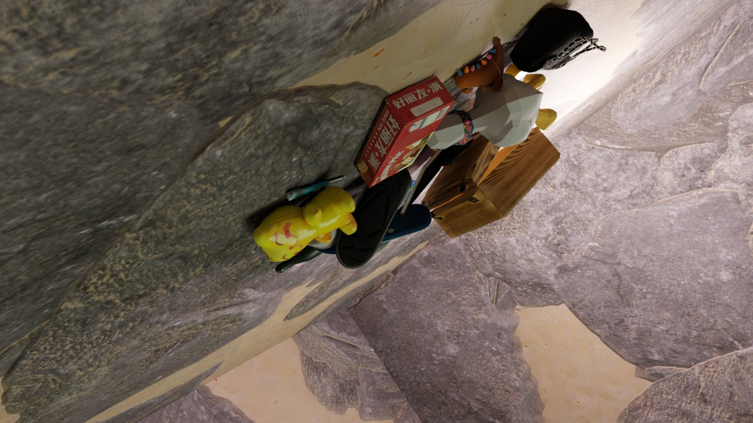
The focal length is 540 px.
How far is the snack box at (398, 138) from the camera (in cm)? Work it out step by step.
Opposite edges: (436, 76), (364, 180)
Physical size parallel to the image plane ≈ 23.0 cm
Size in pixels = √((436 − 364)² + (180 − 76)²) = 126 px
Distance from the camera = focal length × physical size ÷ size in pixels = 540 × 23.0 ÷ 126 = 98.6 cm
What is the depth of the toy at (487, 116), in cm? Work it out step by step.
Opposite edges: (433, 149), (517, 79)
Physical size parallel to the image plane ≈ 21.4 cm
Size in pixels = √((517 − 433)² + (149 − 79)²) = 109 px
Distance from the camera = focal length × physical size ÷ size in pixels = 540 × 21.4 ÷ 109 = 106.0 cm
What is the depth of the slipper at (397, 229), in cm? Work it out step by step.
Opposite edges: (321, 252), (430, 212)
Physical size parallel to the image plane ≈ 27.4 cm
Size in pixels = √((430 − 321)² + (252 − 212)²) = 116 px
Distance from the camera = focal length × physical size ÷ size in pixels = 540 × 27.4 ÷ 116 = 127.6 cm
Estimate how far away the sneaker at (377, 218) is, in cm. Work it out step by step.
Opposite edges: (404, 169), (351, 268)
Physical size parallel to the image plane ≈ 25.6 cm
Size in pixels = √((404 − 351)² + (268 − 169)²) = 112 px
Distance from the camera = focal length × physical size ÷ size in pixels = 540 × 25.6 ÷ 112 = 123.4 cm
